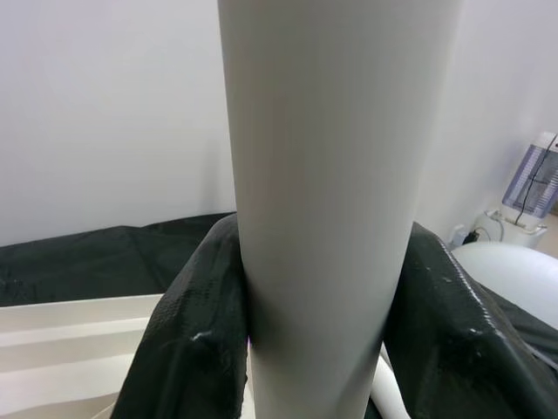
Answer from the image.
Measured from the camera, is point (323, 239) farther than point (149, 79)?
no
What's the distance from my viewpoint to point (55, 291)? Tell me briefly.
About 443 mm from the camera.
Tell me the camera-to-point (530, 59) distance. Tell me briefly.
Close to 861 mm.
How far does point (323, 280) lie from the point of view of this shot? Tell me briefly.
Roughly 59 mm from the viewpoint.
